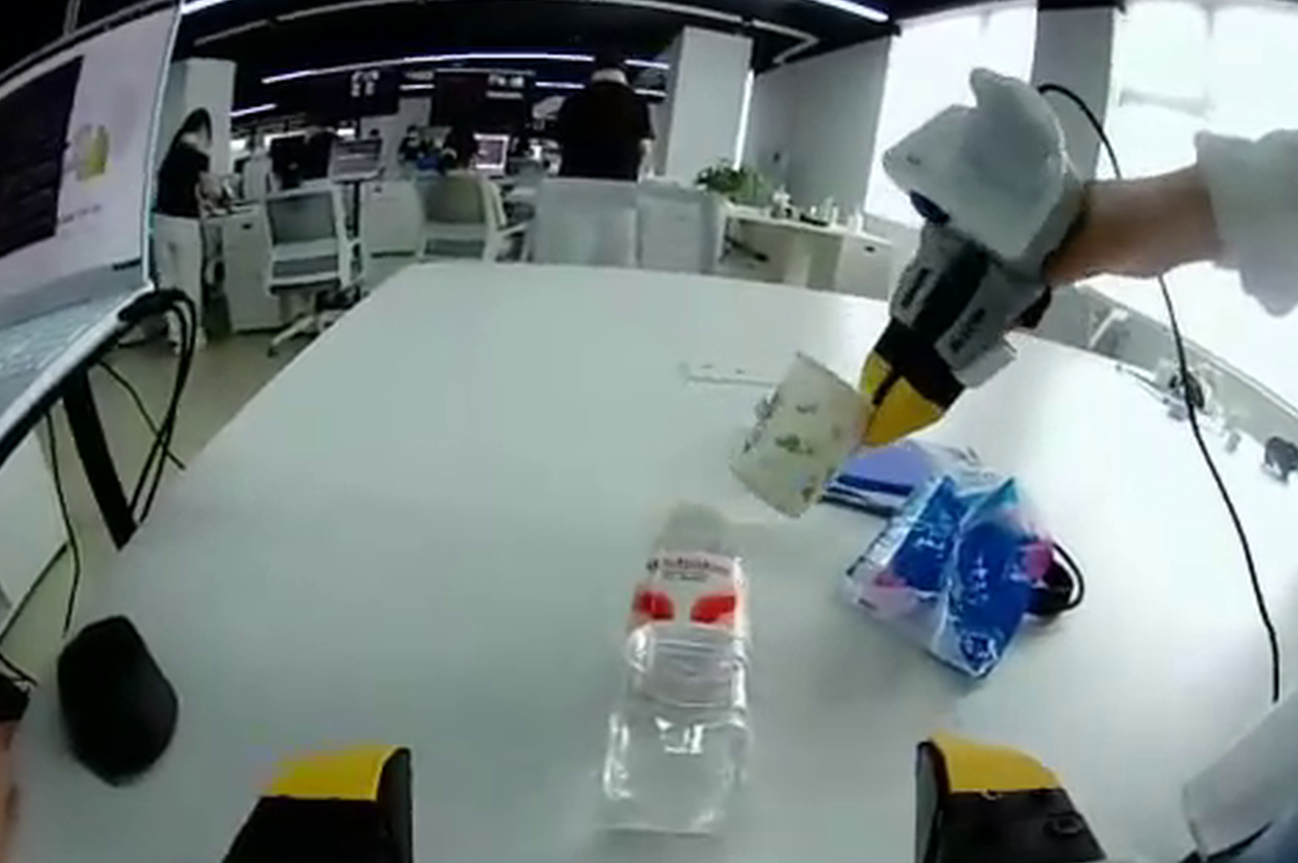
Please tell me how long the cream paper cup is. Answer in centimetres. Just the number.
8.0
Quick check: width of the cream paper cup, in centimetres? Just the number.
5.6
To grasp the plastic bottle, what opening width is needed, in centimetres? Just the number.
4.6
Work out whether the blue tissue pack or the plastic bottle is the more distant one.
blue tissue pack
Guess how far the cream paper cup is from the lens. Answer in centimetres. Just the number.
31.3
